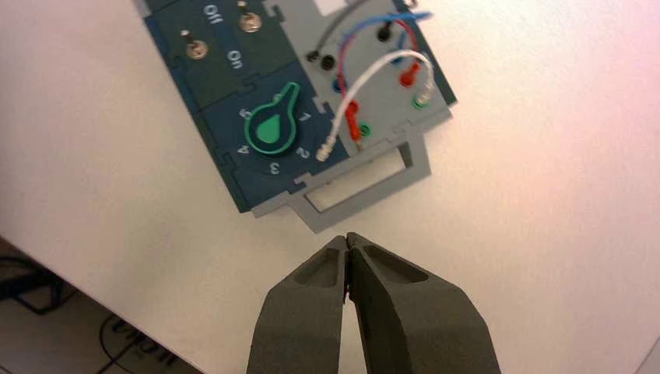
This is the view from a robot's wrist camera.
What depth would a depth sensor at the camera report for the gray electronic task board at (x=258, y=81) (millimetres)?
295 millimeters.
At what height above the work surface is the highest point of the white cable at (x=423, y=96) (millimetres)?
115 millimeters.
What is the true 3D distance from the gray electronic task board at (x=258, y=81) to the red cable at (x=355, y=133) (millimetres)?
100 millimeters.
